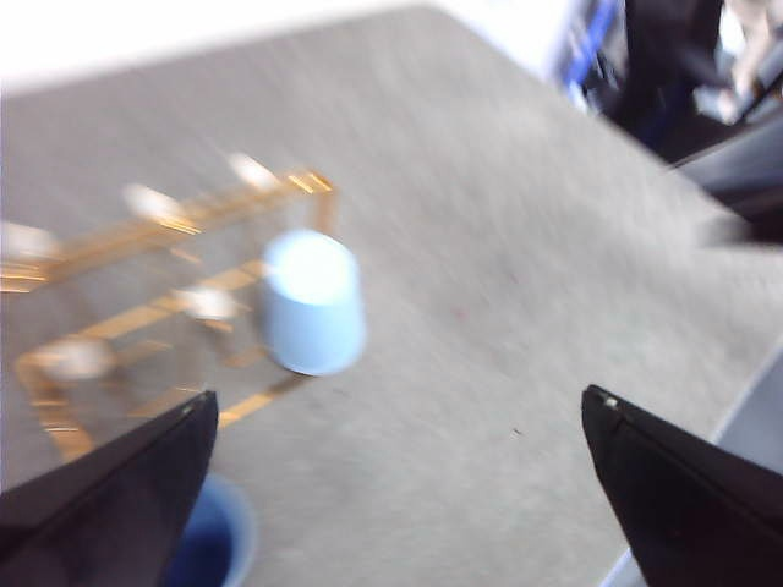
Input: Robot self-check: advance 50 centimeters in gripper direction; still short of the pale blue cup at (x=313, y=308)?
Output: Nope.
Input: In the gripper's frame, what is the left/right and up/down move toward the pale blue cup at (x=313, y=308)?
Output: The alignment correction needed for the pale blue cup at (x=313, y=308) in the gripper's own frame is 6.2 centimeters left and 7.6 centimeters down.
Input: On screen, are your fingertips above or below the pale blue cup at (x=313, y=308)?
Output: The fingertips appear below the pale blue cup at (x=313, y=308) in the 2D image.
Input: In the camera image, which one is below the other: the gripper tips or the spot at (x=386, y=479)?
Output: In the camera image, the spot at (x=386, y=479) is below the gripper tips.
